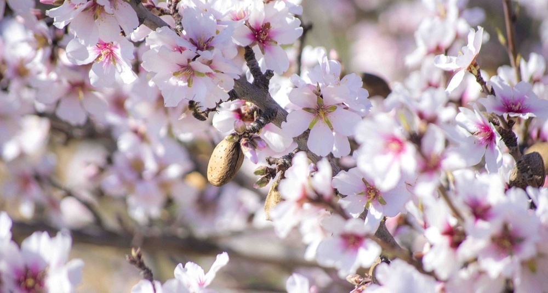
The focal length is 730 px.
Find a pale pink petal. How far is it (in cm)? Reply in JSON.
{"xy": [344, 121], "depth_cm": 37.4}
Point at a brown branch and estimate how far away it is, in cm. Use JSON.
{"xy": [158, 243], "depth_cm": 63.6}
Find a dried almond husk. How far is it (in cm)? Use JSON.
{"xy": [224, 162], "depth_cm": 38.2}
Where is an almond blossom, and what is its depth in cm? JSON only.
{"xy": [187, 71], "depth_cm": 37.1}
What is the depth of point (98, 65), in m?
0.396
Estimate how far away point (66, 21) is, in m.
0.378
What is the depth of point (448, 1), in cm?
51.8
